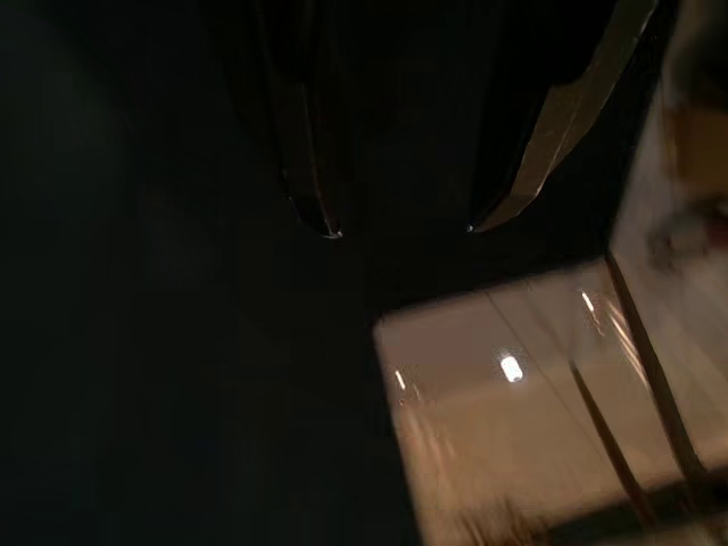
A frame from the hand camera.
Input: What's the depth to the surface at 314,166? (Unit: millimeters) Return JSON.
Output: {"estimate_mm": 79}
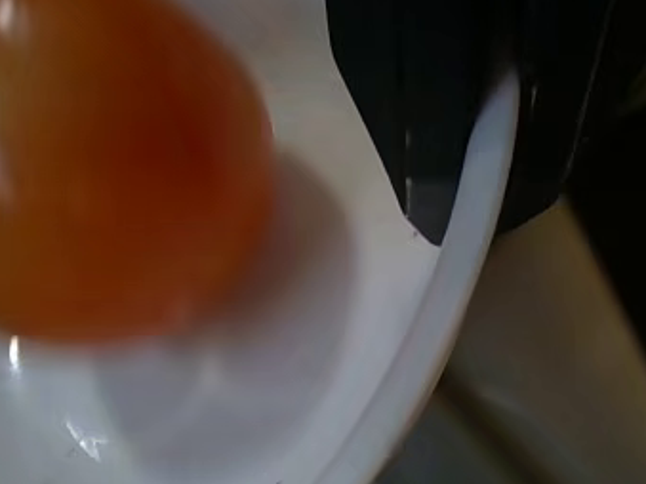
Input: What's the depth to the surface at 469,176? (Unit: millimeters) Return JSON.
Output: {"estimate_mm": 74}
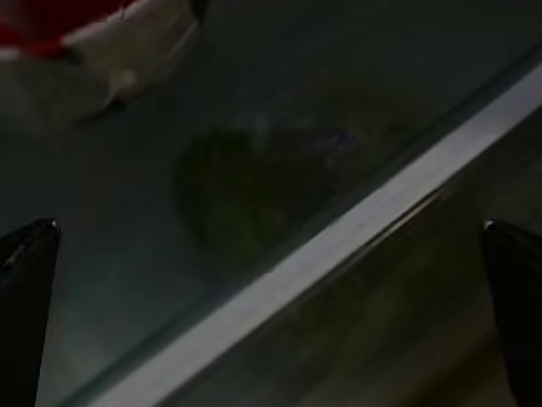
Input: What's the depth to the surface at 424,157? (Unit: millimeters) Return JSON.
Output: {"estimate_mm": 244}
